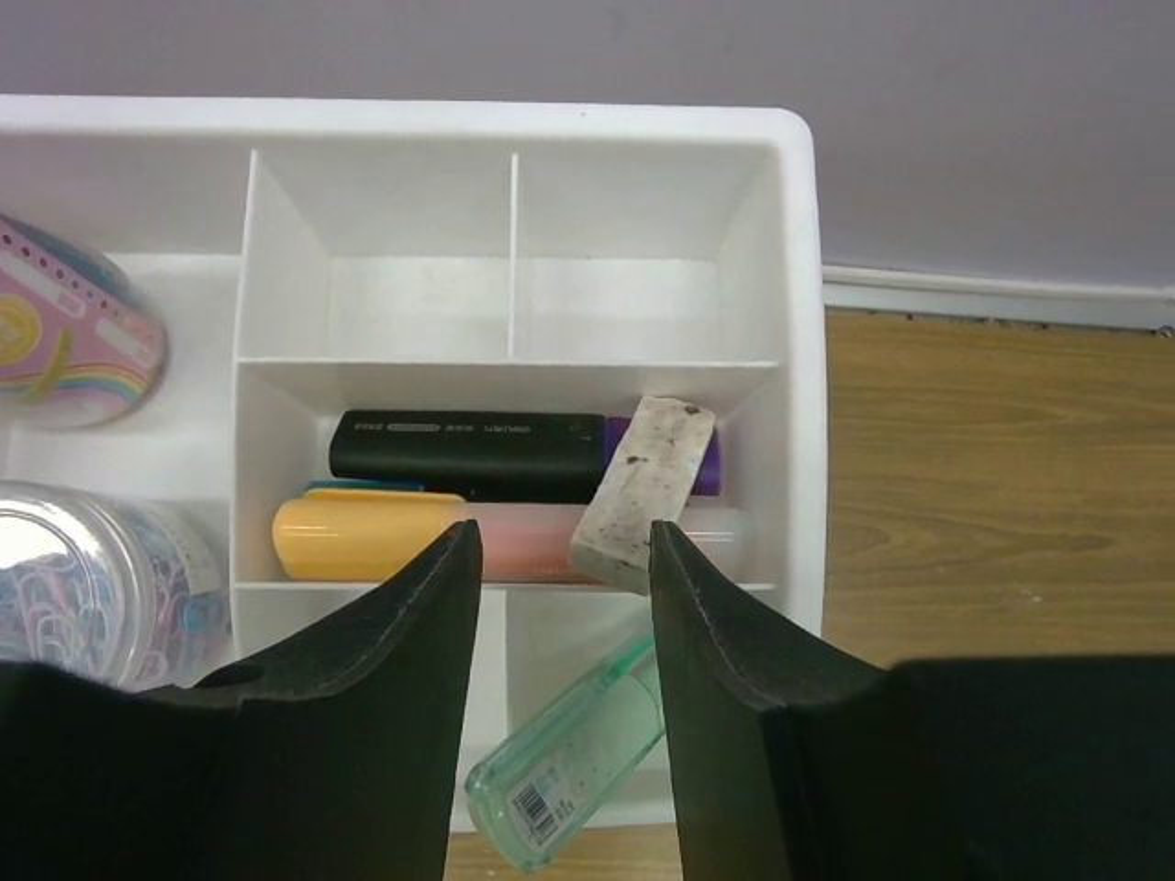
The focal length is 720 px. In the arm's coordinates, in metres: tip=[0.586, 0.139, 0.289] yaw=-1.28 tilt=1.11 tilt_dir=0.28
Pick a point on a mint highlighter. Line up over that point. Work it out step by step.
Mint highlighter: pixel (571, 753)
Spot straight below the gripper: (564, 545)
Offset right in the picture ≈ 0.002 m
Offset up in the picture ≈ -0.046 m
Picture right, in the arm's axes = (cos(yaw), sin(yaw)) = (cos(-1.28), sin(-1.28)) = (0.287, -0.958)
Picture up, in the arm's axes = (-sin(yaw), cos(yaw)) = (0.958, 0.287)
Move = offset right × picture right + offset up × picture up = 0.002 × (0.287, -0.958) + (-0.046) × (0.958, 0.287) = (-0.043, -0.015) m
Target = tip + move = (0.586, 0.139) + (-0.043, -0.015) = (0.543, 0.124) m
Distance to move = √((-0.043)² + (-0.015)²) = 0.046 m
Lined up to begin with (within 0.02 m)? 0.046 ≥ 0.02, so no
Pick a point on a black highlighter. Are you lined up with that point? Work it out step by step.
Black highlighter: pixel (469, 450)
Spot straight below the gripper: (564, 545)
Offset right in the picture ≈ -0.026 m
Offset up in the picture ≈ 0.029 m
Picture right, in the arm's axes = (cos(yaw), sin(yaw)) = (cos(-1.28), sin(-1.28)) = (0.287, -0.958)
Picture up, in the arm's axes = (-sin(yaw), cos(yaw)) = (0.958, 0.287)
Move = offset right × picture right + offset up × picture up = -0.026 × (0.287, -0.958) + 0.029 × (0.958, 0.287) = (0.020, 0.033) m
Target = tip + move = (0.586, 0.139) + (0.020, 0.033) = (0.606, 0.172) m
Distance to move = √(0.020² + 0.033²) = 0.039 m
Lined up (within 0.02 m)? 0.039 ≥ 0.02, so no
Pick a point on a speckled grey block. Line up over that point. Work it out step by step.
Speckled grey block: pixel (643, 492)
Spot straight below the gripper: (564, 545)
Offset right in the picture ≈ 0.018 m
Offset up in the picture ≈ 0.012 m
Picture right, in the arm's axes = (cos(yaw), sin(yaw)) = (cos(-1.28), sin(-1.28)) = (0.287, -0.958)
Picture up, in the arm's axes = (-sin(yaw), cos(yaw)) = (0.958, 0.287)
Move = offset right × picture right + offset up × picture up = 0.018 × (0.287, -0.958) + 0.012 × (0.958, 0.287) = (0.017, -0.014) m
Target = tip + move = (0.586, 0.139) + (0.017, -0.014) = (0.603, 0.125) m
Distance to move = √(0.017² + (-0.014)²) = 0.022 m
Lined up to begin with (within 0.02 m)? 0.022 ≥ 0.02, so no
